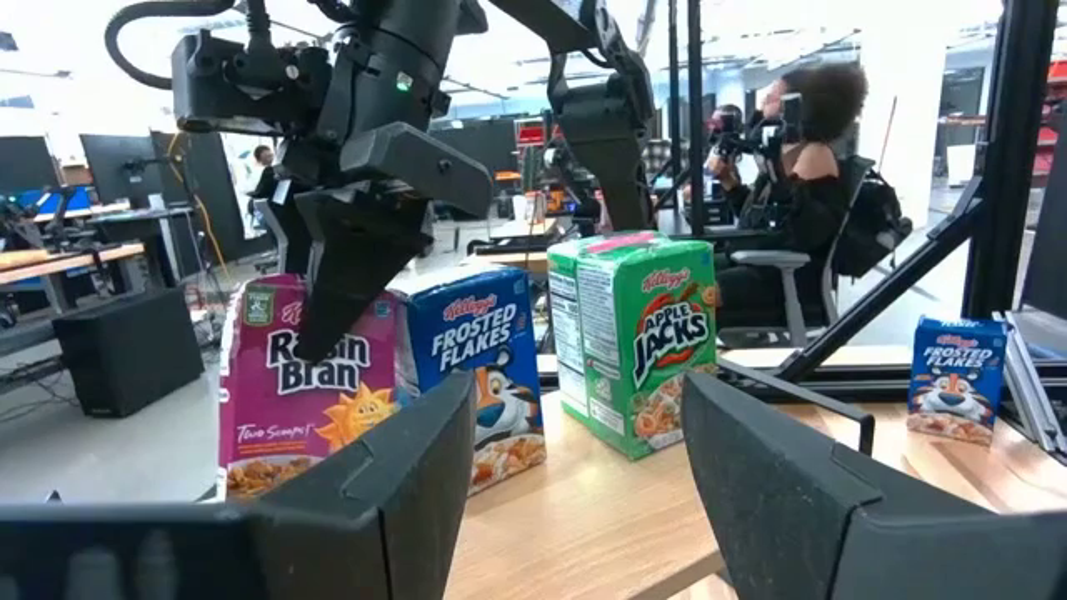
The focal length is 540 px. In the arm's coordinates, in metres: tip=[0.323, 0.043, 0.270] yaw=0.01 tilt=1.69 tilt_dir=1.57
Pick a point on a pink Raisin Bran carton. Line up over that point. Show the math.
Pink Raisin Bran carton: pixel (302, 407)
Going straight down, the gripper lands: below the picture
Gap right in the picture ≈ -0.126 m
Gap up in the picture ≈ 0.133 m
Picture right, in the arm's axes = (cos(yaw), sin(yaw)) = (cos(0.01), sin(0.01)) = (1.000, 0.010)
Picture up, in the arm's axes = (-sin(yaw), cos(yaw)) = (-0.010, 1.000)
Move = gap right × picture right + gap up × picture up = -0.126 × (1.000, 0.010) + 0.133 × (-0.010, 1.000) = (-0.127, 0.132) m
New position = tip + move = (0.323, 0.043) + (-0.127, 0.132) = (0.196, 0.175) m
Length of the move = √((-0.127)² + 0.132²) = 0.183 m
Lined up before moving (within 0.02 m)? 0.183 ≥ 0.02, so no
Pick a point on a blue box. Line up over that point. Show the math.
Blue box: pixel (464, 332)
Going straight down, the gripper lands: below the picture
Gap right in the picture ≈ -0.051 m
Gap up in the picture ≈ 0.174 m
Picture right, in the arm's axes = (cos(yaw), sin(yaw)) = (cos(0.01), sin(0.01)) = (1.000, 0.010)
Picture up, in the arm's axes = (-sin(yaw), cos(yaw)) = (-0.010, 1.000)
Move = gap right × picture right + gap up × picture up = -0.051 × (1.000, 0.010) + 0.174 × (-0.010, 1.000) = (-0.053, 0.173) m
New position = tip + move = (0.323, 0.043) + (-0.053, 0.173) = (0.270, 0.216) m
Length of the move = √((-0.053)² + 0.173²) = 0.181 m
Lined up before moving (within 0.02 m)? 0.181 ≥ 0.02, so no
